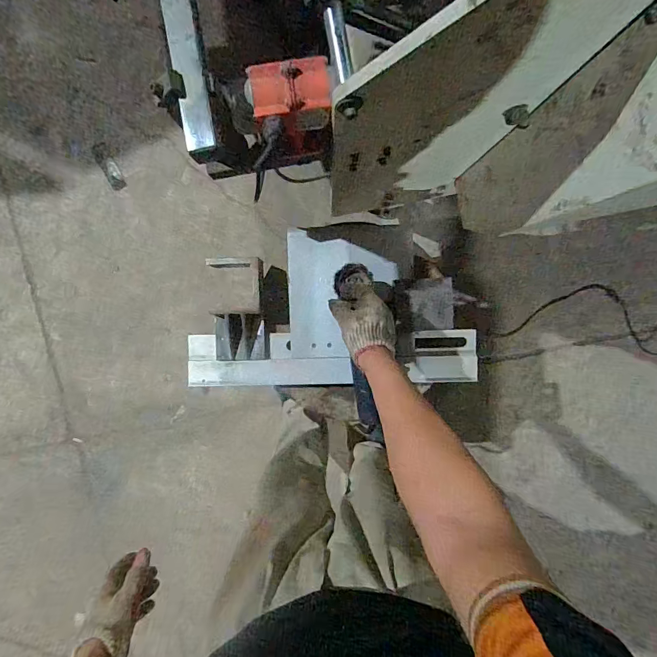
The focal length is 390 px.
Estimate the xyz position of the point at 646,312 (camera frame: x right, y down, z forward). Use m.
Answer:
(1.029, -0.052, 1.264)

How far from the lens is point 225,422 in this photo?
1302 mm

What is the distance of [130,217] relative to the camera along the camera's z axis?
49.19 inches

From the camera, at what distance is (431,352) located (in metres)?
0.750

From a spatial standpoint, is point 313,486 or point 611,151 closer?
point 611,151

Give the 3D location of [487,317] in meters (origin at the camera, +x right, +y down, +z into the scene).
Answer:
(0.512, -0.037, 1.259)

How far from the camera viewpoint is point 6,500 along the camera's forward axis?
4.512 feet

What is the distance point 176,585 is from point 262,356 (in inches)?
40.27

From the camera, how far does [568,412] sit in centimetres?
126.8

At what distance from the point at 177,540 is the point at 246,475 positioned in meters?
0.326

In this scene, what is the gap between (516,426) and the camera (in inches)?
49.42

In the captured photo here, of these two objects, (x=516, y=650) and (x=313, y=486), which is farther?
(x=313, y=486)

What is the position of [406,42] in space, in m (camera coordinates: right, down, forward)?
(0.065, -0.240, 0.328)

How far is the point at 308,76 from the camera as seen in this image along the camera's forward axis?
433mm

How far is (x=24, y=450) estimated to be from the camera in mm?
1345

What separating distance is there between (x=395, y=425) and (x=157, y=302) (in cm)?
107.7

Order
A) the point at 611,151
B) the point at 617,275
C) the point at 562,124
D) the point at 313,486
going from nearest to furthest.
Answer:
the point at 611,151
the point at 562,124
the point at 313,486
the point at 617,275

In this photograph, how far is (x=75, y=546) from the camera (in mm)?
1340

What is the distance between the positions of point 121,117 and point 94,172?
0.622ft

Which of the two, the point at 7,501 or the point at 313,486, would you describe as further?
the point at 7,501

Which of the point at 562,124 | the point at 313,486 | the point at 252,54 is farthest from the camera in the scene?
the point at 313,486

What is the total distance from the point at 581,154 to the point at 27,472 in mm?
1762

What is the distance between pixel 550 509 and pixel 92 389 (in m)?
1.553
